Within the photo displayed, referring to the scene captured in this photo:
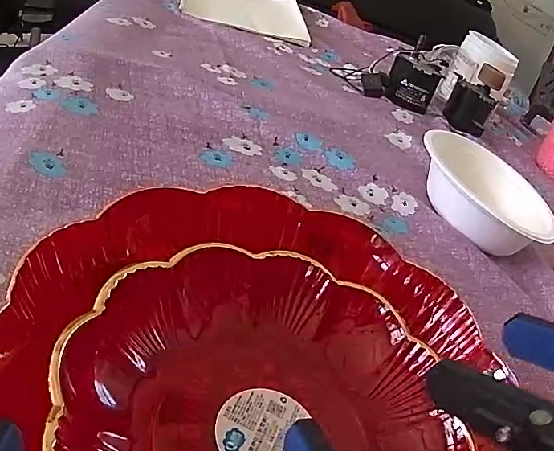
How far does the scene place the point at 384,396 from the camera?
0.667ft

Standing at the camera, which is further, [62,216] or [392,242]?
[392,242]

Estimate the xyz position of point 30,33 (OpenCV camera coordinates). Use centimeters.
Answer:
(-65.2, -56.8, 119.3)

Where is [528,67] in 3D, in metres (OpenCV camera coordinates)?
(1.161, -0.721, 1.941)

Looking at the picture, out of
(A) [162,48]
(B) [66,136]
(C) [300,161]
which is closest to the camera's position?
(B) [66,136]

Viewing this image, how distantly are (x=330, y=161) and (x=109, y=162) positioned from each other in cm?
16.8

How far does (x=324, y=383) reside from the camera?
20.7cm

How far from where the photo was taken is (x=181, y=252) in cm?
20.1

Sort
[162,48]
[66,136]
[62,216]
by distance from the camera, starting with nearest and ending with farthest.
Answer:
[62,216]
[66,136]
[162,48]

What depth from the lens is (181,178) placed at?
11.67 inches

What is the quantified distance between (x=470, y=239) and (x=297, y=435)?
0.289 m

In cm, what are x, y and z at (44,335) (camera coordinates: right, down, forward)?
(-7.4, 3.5, 14.3)

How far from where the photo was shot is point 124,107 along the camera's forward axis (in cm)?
33.3

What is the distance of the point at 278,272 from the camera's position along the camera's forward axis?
22.0 cm

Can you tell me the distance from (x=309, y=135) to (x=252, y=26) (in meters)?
0.308

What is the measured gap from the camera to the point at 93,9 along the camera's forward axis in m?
0.517

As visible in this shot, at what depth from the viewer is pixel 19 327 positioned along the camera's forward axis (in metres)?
0.133

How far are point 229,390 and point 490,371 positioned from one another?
0.116 meters

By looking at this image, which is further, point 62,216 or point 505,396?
point 62,216

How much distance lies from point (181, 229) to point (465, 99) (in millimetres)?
490

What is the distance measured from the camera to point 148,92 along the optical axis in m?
0.367

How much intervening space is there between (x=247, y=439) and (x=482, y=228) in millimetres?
246

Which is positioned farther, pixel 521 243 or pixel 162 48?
pixel 162 48
